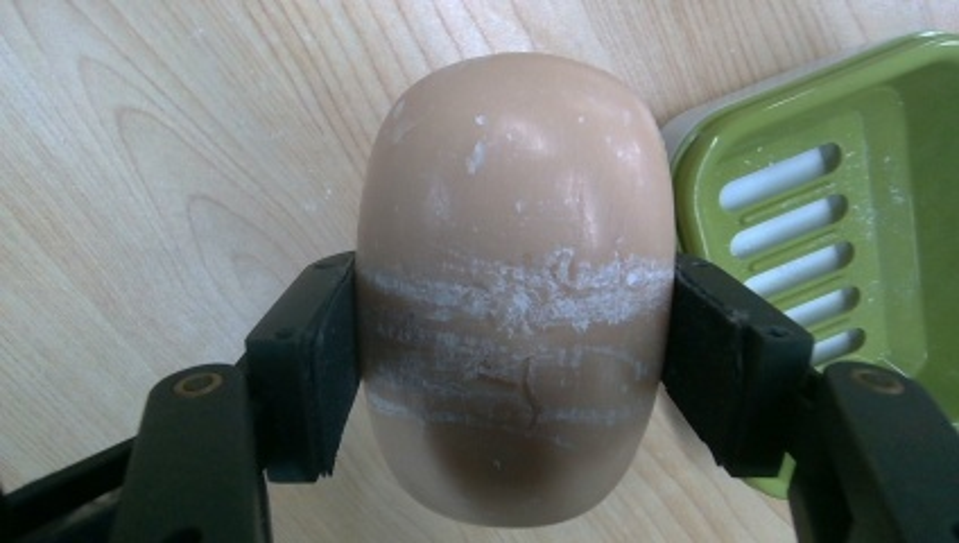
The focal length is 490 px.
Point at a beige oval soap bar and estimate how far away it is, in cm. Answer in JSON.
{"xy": [514, 245], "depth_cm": 6.5}
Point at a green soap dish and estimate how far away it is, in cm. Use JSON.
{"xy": [813, 161], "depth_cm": 15.6}
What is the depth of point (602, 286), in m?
0.067
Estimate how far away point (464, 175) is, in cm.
6.5
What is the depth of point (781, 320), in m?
0.068
